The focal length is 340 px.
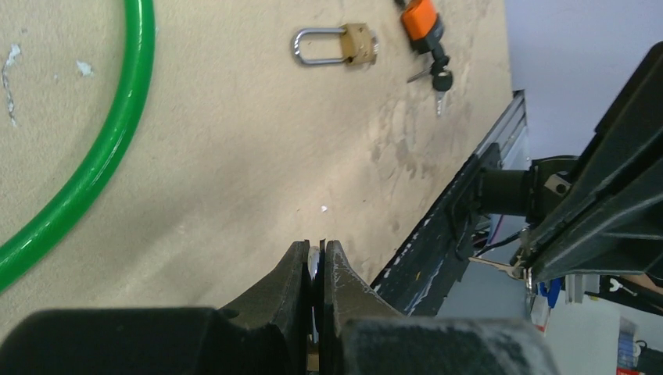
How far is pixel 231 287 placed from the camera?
200 mm

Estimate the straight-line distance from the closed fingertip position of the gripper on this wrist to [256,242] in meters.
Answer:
0.077

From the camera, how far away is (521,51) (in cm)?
60.8

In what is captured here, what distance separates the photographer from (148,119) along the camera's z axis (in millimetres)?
161

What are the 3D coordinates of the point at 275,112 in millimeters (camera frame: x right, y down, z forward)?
(-39, -51, 217)

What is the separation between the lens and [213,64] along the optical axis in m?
0.184

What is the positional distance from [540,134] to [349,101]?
57.2 centimetres

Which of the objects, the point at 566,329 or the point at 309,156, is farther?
the point at 566,329

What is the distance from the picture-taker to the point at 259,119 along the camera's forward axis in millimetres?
208

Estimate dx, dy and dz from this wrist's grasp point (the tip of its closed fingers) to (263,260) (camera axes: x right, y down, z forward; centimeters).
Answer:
(-3.9, 2.0, 6.9)

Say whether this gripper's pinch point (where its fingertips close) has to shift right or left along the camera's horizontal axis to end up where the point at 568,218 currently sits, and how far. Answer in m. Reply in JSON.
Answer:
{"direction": "right", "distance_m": 0.111}

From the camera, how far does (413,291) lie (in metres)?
0.361

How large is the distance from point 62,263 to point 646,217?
26.8cm

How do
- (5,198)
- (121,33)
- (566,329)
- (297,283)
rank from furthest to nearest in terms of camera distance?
(566,329)
(121,33)
(5,198)
(297,283)

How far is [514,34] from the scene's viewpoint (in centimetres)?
59.7

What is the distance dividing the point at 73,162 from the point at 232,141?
0.251 ft

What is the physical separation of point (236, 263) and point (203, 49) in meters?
0.122

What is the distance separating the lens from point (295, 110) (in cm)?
22.9

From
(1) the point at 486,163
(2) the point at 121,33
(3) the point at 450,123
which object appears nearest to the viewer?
(2) the point at 121,33

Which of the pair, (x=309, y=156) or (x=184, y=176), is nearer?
(x=184, y=176)

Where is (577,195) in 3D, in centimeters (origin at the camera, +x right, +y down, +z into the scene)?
(11.0, 0.2, 15.2)

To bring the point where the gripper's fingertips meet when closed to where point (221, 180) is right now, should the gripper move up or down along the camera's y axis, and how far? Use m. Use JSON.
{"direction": "up", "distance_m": 0.031}

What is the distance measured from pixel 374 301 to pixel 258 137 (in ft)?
0.496

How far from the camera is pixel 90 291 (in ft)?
0.481

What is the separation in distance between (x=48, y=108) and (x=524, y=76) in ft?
2.330

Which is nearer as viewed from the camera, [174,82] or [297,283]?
[297,283]

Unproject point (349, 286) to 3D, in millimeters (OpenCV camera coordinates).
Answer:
(4, 27, 93)
